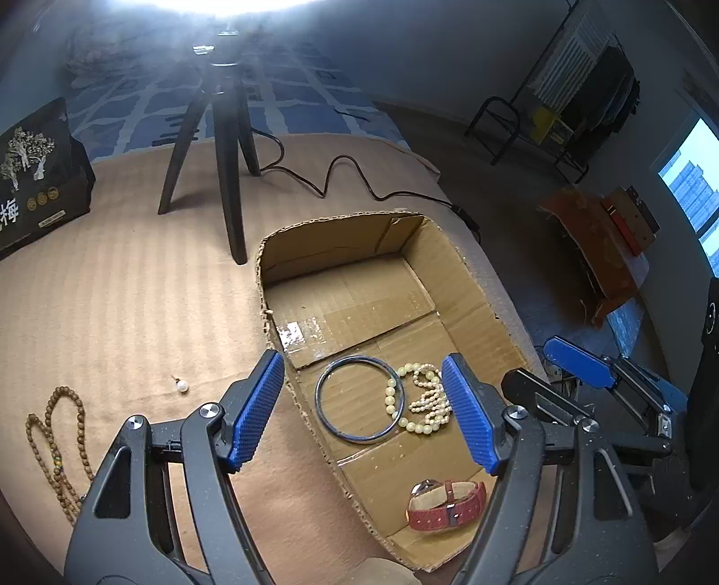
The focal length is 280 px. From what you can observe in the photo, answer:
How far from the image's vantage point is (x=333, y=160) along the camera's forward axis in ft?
1.130

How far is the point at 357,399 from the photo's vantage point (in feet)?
0.671

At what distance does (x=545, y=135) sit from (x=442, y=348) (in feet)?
6.427

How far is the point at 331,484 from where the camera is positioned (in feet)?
0.544

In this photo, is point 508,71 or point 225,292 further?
point 508,71

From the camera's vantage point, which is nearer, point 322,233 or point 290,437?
point 290,437

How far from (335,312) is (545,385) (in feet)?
0.566

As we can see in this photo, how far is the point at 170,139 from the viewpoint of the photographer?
31.3 centimetres

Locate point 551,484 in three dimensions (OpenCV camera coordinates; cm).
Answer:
(23.1, 24.2, 20.8)

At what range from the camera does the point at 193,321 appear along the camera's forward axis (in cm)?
19.8

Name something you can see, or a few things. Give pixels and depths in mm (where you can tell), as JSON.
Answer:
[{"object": "pale bead bracelet", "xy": [392, 400]}, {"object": "black tripod", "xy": [224, 149], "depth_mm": 181}, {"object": "open cardboard box", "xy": [341, 243], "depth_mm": 240}, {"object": "brown bead necklace", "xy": [54, 445]}, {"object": "small pearl earring", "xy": [181, 385], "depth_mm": 165}, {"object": "blue bangle", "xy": [354, 400]}]

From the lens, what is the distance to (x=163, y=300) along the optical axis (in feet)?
0.644

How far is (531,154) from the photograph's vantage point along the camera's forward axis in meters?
2.002

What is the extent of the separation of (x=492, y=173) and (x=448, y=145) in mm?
290

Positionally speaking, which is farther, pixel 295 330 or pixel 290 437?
pixel 295 330

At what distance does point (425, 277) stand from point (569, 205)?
1.375 m

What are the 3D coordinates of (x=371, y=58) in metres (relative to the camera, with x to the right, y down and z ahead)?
(0.058, -1.219, 1.129)

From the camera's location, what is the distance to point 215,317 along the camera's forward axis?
20.7 centimetres
